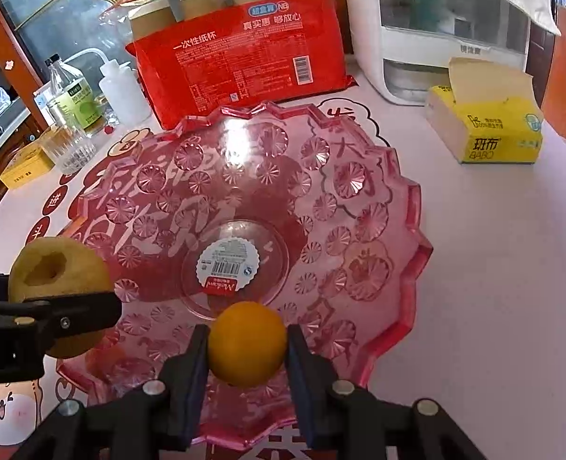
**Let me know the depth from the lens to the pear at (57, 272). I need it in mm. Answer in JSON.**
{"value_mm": 115}

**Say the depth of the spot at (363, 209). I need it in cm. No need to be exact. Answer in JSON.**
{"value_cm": 20}

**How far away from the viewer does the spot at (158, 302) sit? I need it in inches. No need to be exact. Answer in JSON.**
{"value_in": 8}

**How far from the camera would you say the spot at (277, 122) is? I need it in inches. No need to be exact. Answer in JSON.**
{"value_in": 10}

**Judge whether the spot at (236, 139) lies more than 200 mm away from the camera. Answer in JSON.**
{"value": true}

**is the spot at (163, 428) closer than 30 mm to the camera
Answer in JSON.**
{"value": false}

